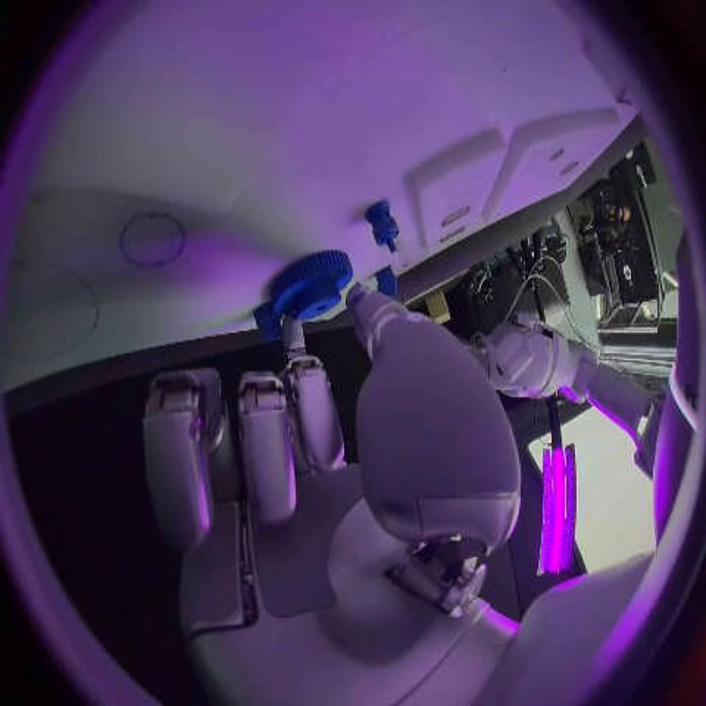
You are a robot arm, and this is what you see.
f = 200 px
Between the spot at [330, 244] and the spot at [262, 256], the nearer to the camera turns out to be the spot at [262, 256].
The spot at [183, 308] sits 0.08 m from the camera.
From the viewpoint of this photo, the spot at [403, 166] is 0.07 m away.
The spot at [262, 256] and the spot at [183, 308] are 0.05 m apart.
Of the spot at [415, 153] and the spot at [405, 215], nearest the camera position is the spot at [415, 153].
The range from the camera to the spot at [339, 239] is 0.11 m.
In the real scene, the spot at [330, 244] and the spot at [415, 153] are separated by 0.06 m, point to point.
